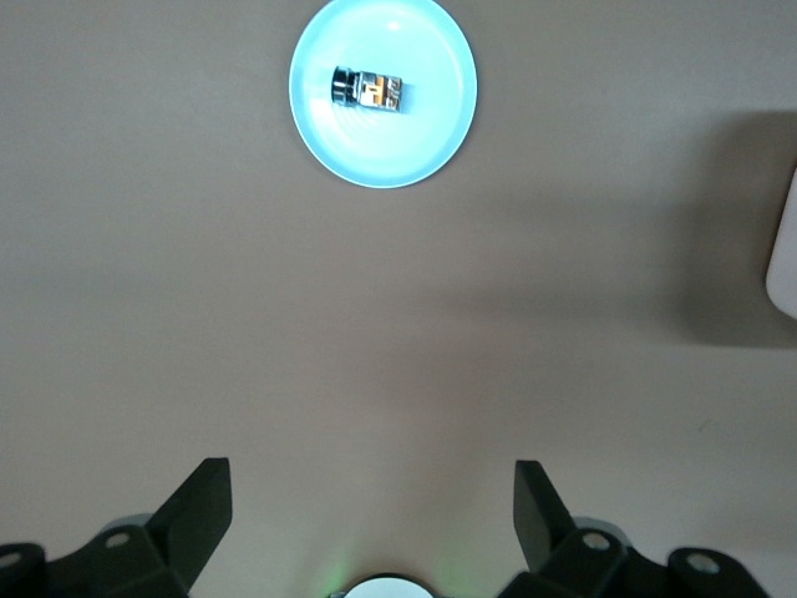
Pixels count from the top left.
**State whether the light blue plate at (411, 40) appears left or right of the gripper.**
Compared with the jaws, the light blue plate at (411, 40) is off to the right.

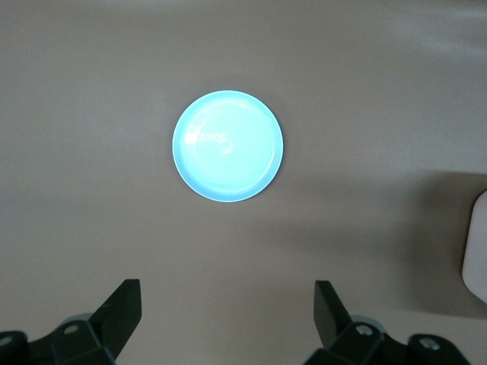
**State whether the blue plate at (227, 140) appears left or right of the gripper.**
Compared with the jaws, the blue plate at (227, 140) is off to the left.

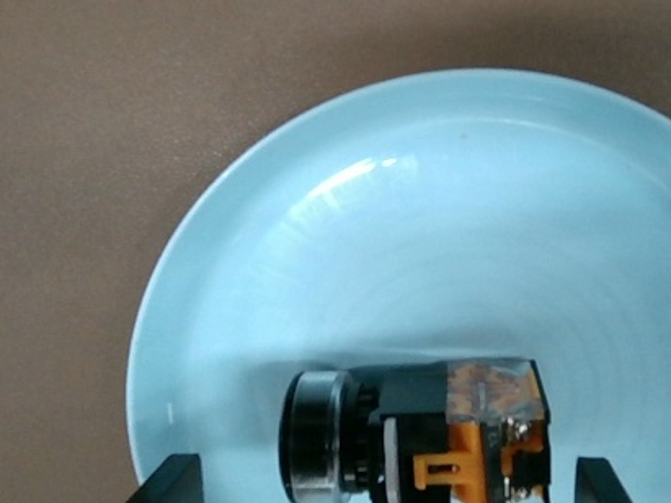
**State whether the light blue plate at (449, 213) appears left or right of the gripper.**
Compared with the jaws, the light blue plate at (449, 213) is off to the right.

